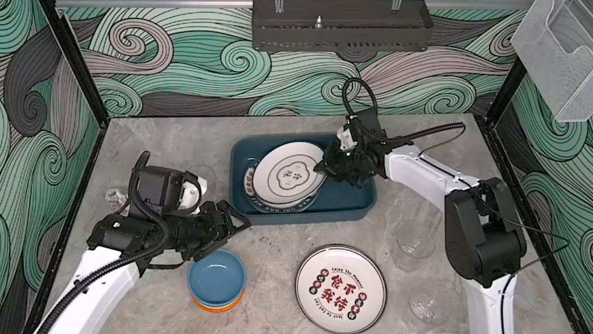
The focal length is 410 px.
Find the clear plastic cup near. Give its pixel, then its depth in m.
(426, 307), 0.873 m
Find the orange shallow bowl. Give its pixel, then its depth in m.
(215, 310), 0.826 m
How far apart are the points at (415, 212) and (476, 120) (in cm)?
43.3
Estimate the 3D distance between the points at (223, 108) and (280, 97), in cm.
18.2
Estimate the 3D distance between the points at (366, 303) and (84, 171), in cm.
84.9
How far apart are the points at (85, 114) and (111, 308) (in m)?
0.836
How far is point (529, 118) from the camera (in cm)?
112.6
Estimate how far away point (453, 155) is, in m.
1.165
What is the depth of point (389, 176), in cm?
75.0
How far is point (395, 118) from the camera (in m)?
1.264
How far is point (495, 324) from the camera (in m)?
0.605
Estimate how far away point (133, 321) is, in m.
0.854
